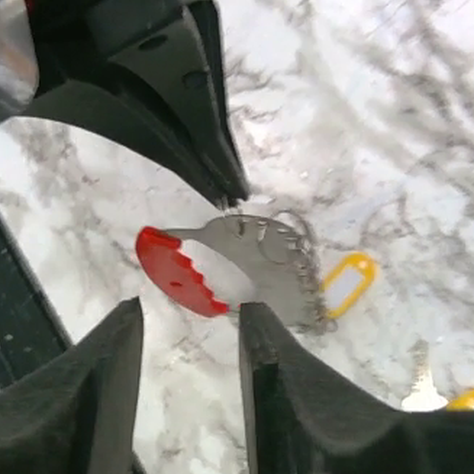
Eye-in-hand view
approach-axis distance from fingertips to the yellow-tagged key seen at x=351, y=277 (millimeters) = 134
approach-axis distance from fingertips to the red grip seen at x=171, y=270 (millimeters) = 94
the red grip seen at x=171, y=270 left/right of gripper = left
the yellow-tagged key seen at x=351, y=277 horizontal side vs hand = right
